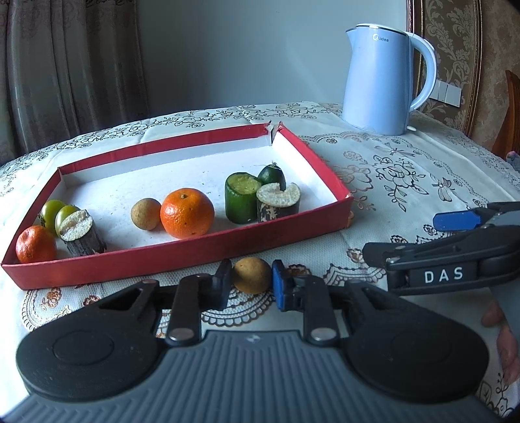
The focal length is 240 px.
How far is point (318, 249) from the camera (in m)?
0.186
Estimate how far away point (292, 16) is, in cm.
76.1
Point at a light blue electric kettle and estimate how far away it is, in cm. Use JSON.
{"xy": [380, 78], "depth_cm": 37.5}
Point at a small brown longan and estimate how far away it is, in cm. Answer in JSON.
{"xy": [145, 214], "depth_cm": 18.9}
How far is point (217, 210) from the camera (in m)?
0.227
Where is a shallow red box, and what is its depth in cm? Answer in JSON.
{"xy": [182, 257], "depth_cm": 15.9}
